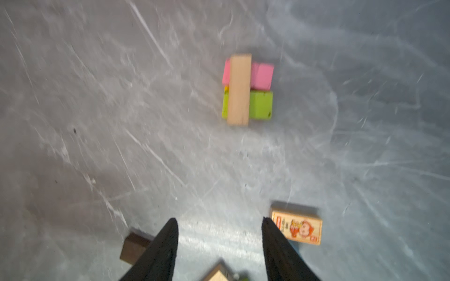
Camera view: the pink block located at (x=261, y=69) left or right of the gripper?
right
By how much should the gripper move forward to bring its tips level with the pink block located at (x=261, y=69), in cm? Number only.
14.4
